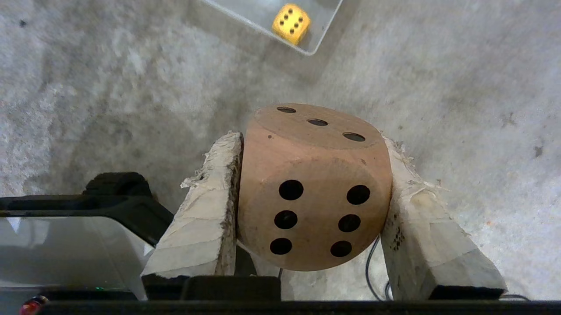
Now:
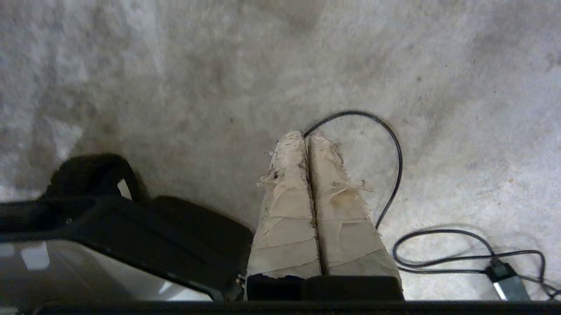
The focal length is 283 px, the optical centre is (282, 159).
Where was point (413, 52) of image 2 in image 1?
[394, 106]
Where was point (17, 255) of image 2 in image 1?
[63, 230]
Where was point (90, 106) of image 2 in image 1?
[128, 133]
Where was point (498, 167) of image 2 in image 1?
[475, 209]
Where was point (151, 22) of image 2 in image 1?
[191, 71]
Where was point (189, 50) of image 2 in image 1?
[217, 94]
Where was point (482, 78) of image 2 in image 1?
[451, 130]
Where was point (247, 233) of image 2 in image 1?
[247, 261]
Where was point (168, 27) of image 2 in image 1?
[203, 76]
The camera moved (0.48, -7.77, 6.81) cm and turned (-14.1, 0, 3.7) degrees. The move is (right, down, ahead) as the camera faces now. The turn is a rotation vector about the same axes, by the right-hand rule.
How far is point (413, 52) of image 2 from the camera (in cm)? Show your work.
In image 1: (394, 106)
Lens distortion: small
Without the rotation = (394, 106) rotated by (14.1, 0, -3.7) degrees = (397, 21)
Parallax in y = 21 - 52 = -31 px
Pixels from centre = 21 - 159 = -138 px
Depth = (focal length * move down - pixels from centre * move ahead) / parallax = (283 * (-7.77) - (-138) * 6.81) / (-31) = (-2198.91 - (-939.78)) / (-31) = -1259.13 / (-31) = 40.6 cm
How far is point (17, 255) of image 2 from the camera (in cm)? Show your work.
In image 1: (63, 230)
Lens distortion: small
Without the rotation = (63, 230) rotated by (14.1, 0, -3.7) degrees = (73, 172)
Parallax in y = 172 - 255 = -83 px
Pixels from centre = 172 - 159 = 13 px
Depth = (focal length * move down - pixels from centre * move ahead) / parallax = (283 * (-7.77) - 13 * 6.81) / (-83) = (-2198.91 - 88.53) / (-83) = -2287.44 / (-83) = 27.6 cm
